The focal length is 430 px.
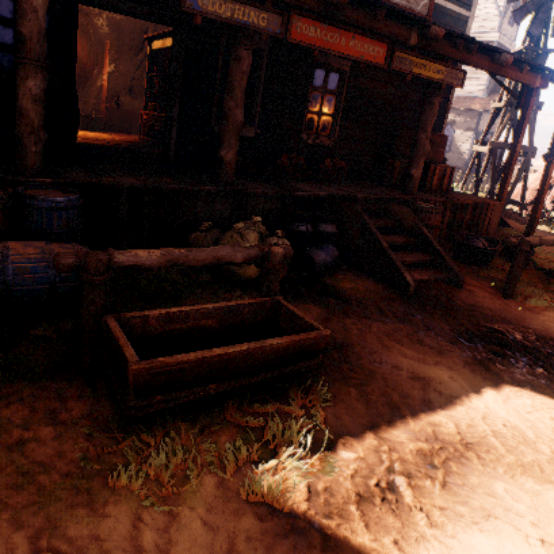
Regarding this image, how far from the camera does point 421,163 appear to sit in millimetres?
8018

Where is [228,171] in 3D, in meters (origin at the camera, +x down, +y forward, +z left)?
(-1.47, 5.81, 0.68)

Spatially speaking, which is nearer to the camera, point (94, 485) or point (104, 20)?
point (94, 485)

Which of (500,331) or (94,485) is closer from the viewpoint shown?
(94,485)

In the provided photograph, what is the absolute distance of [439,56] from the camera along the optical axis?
7159 mm

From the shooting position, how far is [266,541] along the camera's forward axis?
7.35ft

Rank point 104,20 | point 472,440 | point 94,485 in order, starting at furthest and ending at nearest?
point 104,20 > point 472,440 > point 94,485

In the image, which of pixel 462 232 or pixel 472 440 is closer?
pixel 472 440

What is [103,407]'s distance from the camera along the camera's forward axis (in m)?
2.76

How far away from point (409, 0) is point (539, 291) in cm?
477

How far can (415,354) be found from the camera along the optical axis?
14.5ft

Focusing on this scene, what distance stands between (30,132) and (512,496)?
511 cm

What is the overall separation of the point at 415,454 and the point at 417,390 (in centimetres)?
80

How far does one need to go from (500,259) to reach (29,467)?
8.42 meters

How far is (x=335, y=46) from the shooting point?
5.89 metres

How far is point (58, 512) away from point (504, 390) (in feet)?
11.9

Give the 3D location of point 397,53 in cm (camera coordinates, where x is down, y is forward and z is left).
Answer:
(-349, 659, -187)

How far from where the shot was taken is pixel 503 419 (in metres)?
3.62

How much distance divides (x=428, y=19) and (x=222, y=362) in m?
6.55

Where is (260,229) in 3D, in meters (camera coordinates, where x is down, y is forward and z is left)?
(-0.66, 5.85, 0.23)

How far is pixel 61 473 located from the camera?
2363 millimetres

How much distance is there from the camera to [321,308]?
5.13m

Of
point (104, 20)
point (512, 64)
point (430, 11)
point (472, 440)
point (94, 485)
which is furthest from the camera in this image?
point (104, 20)
